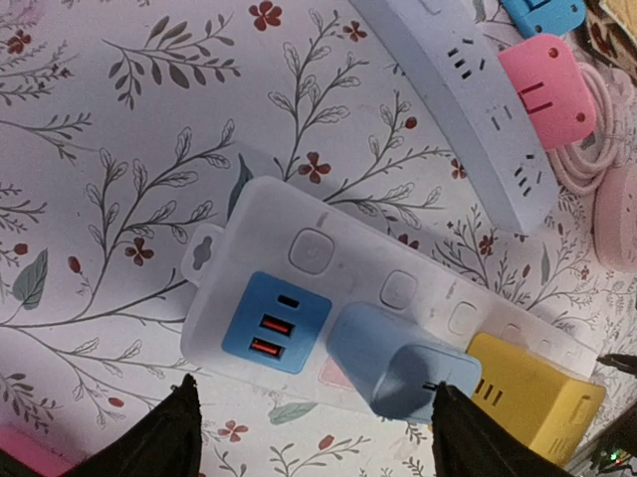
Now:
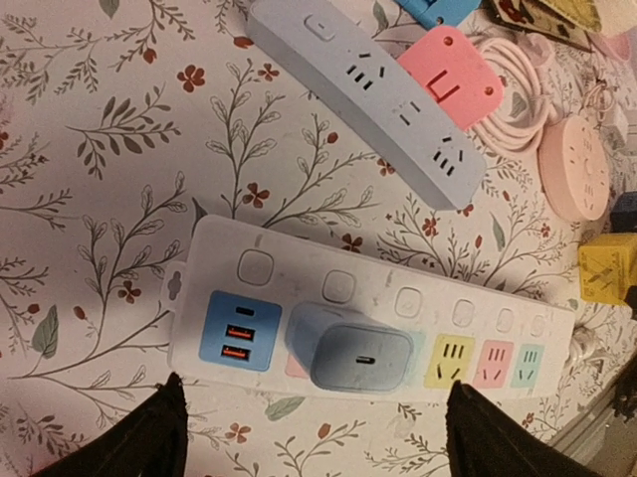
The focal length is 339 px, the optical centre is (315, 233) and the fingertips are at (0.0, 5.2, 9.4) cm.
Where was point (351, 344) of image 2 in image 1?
[421, 369]
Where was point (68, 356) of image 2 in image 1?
[52, 312]
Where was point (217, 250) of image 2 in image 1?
[269, 222]
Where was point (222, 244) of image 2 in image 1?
[277, 216]
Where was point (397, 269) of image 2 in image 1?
[461, 281]
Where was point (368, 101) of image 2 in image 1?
[464, 93]
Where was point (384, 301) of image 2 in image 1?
[440, 314]
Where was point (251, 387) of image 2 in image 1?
[272, 388]
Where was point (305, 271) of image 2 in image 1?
[366, 266]
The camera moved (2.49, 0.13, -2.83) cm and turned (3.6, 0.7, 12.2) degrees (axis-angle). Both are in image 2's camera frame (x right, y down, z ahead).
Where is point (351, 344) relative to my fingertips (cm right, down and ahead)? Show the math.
In image 1: (421, 369)
Lens distortion: too large to triangulate
Depth by eye ≈ 12.0 cm
Right of the camera ≈ 1.3 cm
Down from the camera ≈ 4.1 cm
Offset = (right, down, depth) - fingertips = (1.3, 4.1, 12.0) - (0.0, 5.2, 9.4) = (1.3, -1.1, 2.6) cm
Between the fingers? no
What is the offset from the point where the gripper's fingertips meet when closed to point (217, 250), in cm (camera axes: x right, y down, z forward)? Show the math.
In image 1: (269, 222)
Lens distortion: small
Without the rotation = (269, 222) rotated by (-3.6, -0.7, -12.2) degrees = (266, 254)
Disparity in x = 266 - 217 = 49 px
Pixels from centre = 266 - 315 = -49 px
Depth = (focal length * move right - pixels from centre * move ahead) / disparity = (339 * 2.49 - (-49) * (-2.83)) / 49 = (844.11 - 138.67) / 49 = 705.44 / 49 = 14.4 cm
Right of the camera = (x - centre x) * depth / focal length = (217 - 315) * 14.4 / 339 = -4.2 cm
Down from the camera = (y - centre y) * depth / focal length = (250 - 233) * 14.4 / 339 = 0.7 cm
Offset = (right, down, depth) - fingertips = (-4.2, 0.7, 14.4) - (0.0, 5.2, 9.4) = (-4.2, -4.5, 5.0) cm
Between the fingers? no
